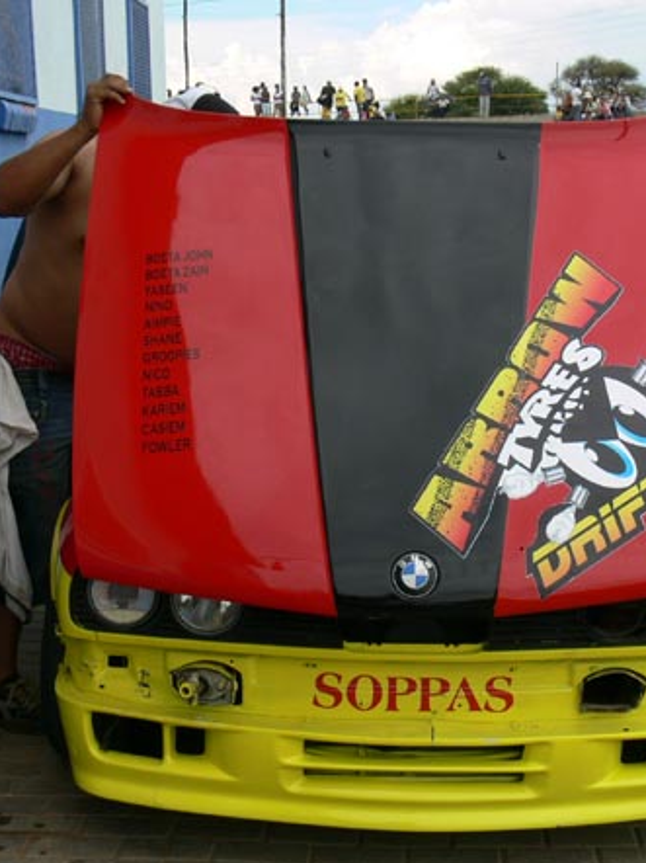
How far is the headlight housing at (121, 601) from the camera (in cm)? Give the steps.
Opposite edges: (87, 595), (153, 607)
Physical span: about 14.5 cm
Span in pixels = sqrt((153 - 87)^2 + (607 - 595)^2) = 67 px
Focal length: about 1440 px
Distance = focal length * physical span / span in pixels = 1440 * 14.5 / 67 = 311.6 cm
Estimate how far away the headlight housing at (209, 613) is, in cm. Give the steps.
Opposite edges: (170, 606), (240, 616)
Physical span: about 14.9 cm
Span in pixels = sqrt((240 - 170)^2 + (616 - 606)^2) = 71 px
Distance = focal length * physical span / span in pixels = 1440 * 14.9 / 71 = 302.2 cm
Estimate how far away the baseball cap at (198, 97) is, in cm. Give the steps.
Opposite edges: (166, 103), (237, 109)
Physical span: about 17.2 cm
Span in pixels = sqrt((237 - 166)^2 + (109 - 103)^2) = 71 px
Distance = focal length * physical span / span in pixels = 1440 * 17.2 / 71 = 348.8 cm
